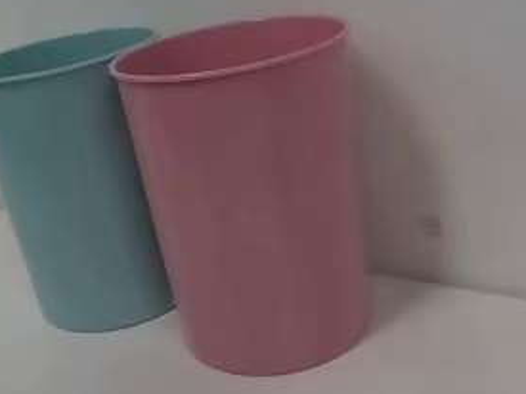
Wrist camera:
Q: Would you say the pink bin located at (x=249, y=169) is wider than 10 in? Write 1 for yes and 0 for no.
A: 0
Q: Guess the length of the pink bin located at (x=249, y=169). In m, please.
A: ~0.265 m.
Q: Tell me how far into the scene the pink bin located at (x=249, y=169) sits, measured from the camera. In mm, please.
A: ~473 mm.
